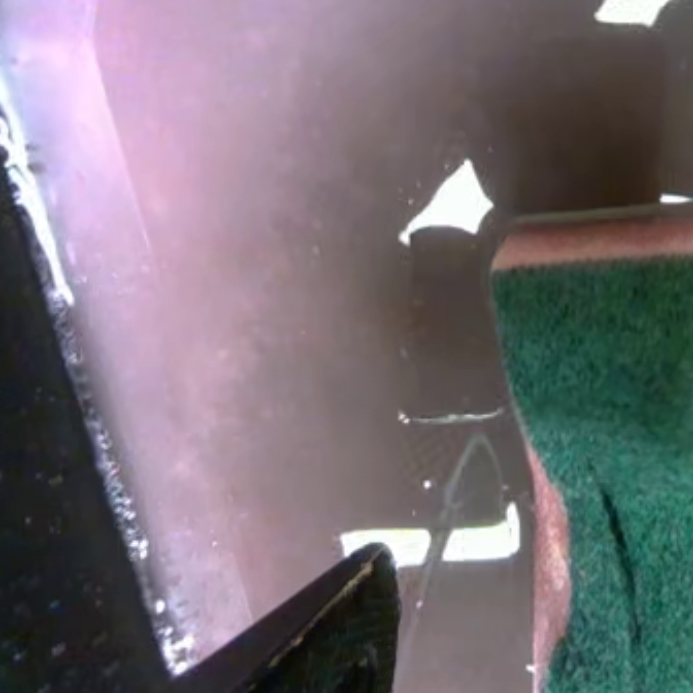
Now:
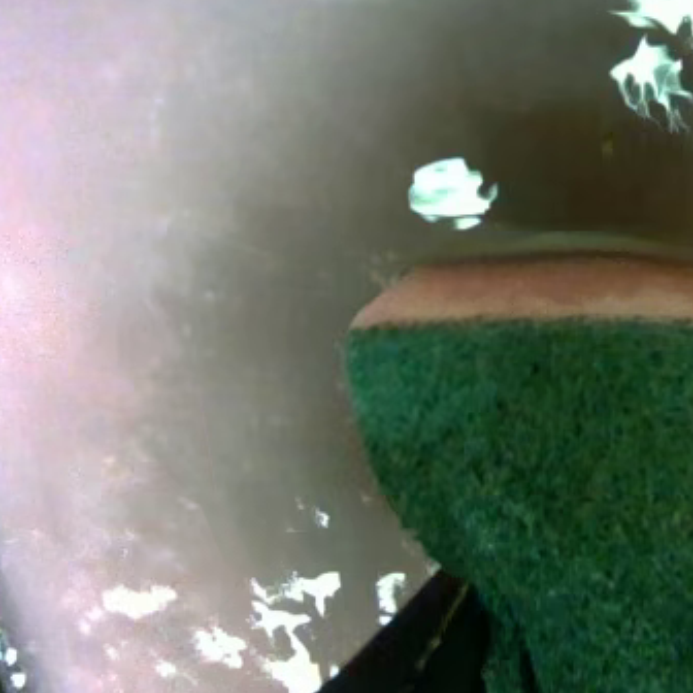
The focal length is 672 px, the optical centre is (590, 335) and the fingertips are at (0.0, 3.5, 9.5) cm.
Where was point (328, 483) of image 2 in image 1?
[396, 386]
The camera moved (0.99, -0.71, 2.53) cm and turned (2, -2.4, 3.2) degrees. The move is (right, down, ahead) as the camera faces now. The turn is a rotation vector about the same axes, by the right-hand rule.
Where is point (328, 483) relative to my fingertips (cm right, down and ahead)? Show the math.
Match in image 1: (396, 386)
Lens distortion: small
With the camera's turn undone = (396, 386) rotated by (-2, 2.4, -3.2) degrees = (429, 419)
Shift in x = 429 - 328 = 101 px
Pixels from centre = 429 - 590 = -161 px
Depth = (focal length * move right - pixels from centre * move ahead) / shift = (672 * 0.99 - (-161) * 2.53) / 101 = (665.28 - (-407.33)) / 101 = 1072.61 / 101 = 10.6 cm
Right of the camera = (x - centre x) * depth / focal length = (328 - 590) * 10.6 / 672 = -4.1 cm
Down from the camera = (y - centre y) * depth / focal length = (483 - 335) * 10.6 / 672 = 2.3 cm
Offset = (right, down, depth) - fingertips = (-4.1, 2.3, 10.6) - (0.0, 3.5, 9.5) = (-4.1, -1.2, 1.1) cm
Would the fingertips close on that exact spot? maybe
